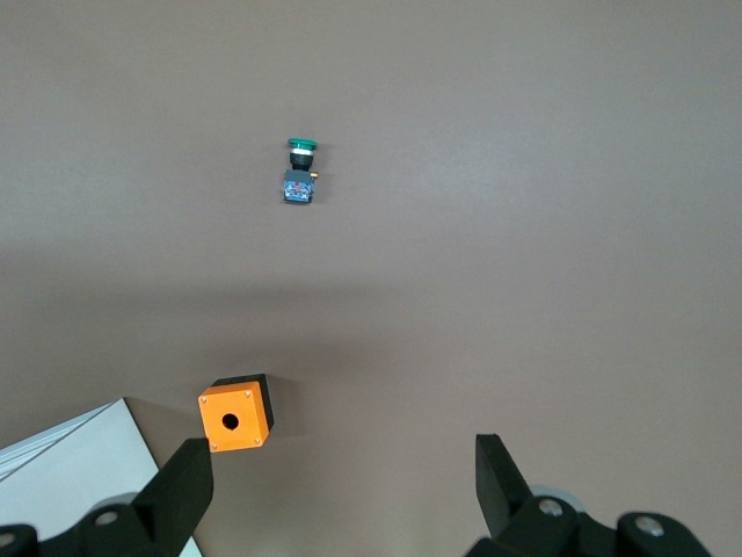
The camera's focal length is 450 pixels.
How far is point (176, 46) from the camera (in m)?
0.58
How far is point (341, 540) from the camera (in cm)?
67.2
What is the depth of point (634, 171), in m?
0.58
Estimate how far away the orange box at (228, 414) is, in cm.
58.3
